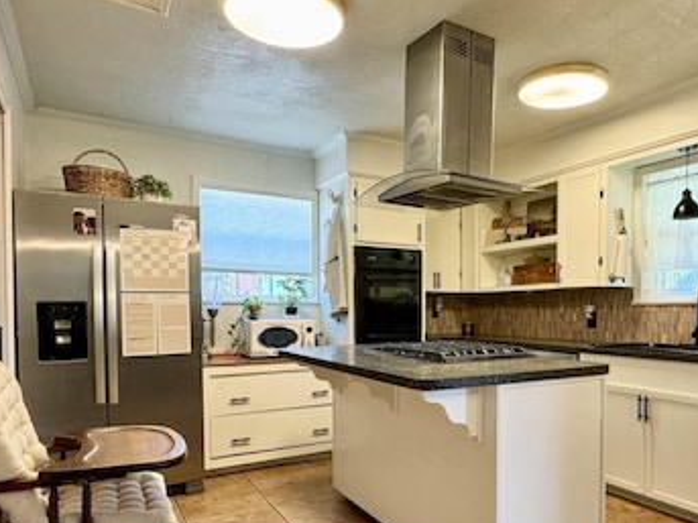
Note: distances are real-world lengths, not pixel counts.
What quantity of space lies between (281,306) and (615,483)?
2.95 m

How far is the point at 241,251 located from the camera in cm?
455

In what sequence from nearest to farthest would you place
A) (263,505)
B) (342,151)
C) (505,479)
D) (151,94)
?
(505,479) < (263,505) < (151,94) < (342,151)

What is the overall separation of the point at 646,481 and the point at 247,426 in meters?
2.63

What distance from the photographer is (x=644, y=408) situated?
2766 mm

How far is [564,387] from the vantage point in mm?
1961

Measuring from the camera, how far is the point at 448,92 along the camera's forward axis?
2707 mm

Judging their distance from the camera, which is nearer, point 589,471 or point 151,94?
point 589,471

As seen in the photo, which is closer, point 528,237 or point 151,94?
point 151,94

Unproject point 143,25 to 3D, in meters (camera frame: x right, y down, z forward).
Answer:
(-0.97, -1.13, 2.87)

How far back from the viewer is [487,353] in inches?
95.7

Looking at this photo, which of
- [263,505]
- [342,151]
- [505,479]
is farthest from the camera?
[342,151]

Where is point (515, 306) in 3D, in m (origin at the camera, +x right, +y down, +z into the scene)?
(1.56, 0.43, 4.65)

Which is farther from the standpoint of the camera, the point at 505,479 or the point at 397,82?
the point at 397,82

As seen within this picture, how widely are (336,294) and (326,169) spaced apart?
1144 mm

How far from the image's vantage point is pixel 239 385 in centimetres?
373

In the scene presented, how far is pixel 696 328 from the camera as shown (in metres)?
3.09

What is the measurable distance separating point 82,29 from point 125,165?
1404 millimetres

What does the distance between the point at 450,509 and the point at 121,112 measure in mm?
3505

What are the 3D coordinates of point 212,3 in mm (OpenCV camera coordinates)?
(-588, -1148, 2636)

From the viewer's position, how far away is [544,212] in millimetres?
4466

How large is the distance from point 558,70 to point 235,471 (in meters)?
3.34

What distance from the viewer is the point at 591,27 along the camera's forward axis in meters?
2.62
